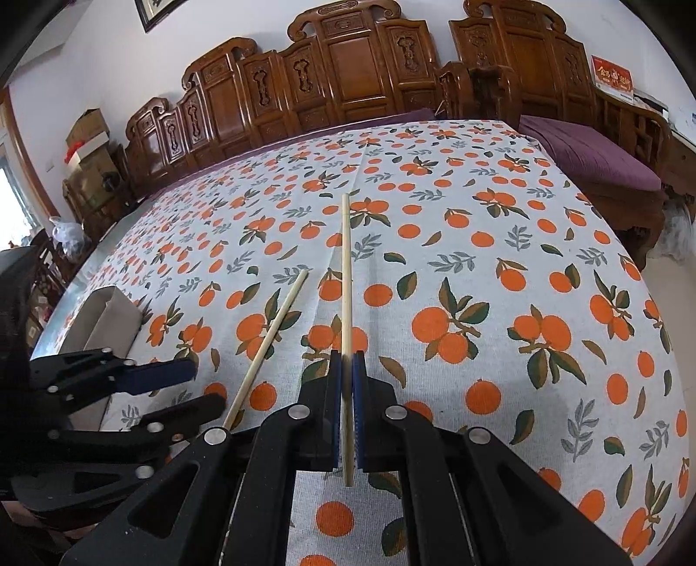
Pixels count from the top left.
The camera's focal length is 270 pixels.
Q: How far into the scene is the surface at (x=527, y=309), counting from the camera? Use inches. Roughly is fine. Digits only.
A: 6
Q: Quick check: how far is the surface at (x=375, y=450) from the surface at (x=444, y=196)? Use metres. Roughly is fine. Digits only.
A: 0.26
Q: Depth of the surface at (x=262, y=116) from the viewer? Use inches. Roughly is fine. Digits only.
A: 42
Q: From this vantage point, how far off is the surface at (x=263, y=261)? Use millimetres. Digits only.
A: 262
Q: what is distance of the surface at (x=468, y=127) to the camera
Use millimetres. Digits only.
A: 413
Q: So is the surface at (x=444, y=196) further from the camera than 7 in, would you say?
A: yes
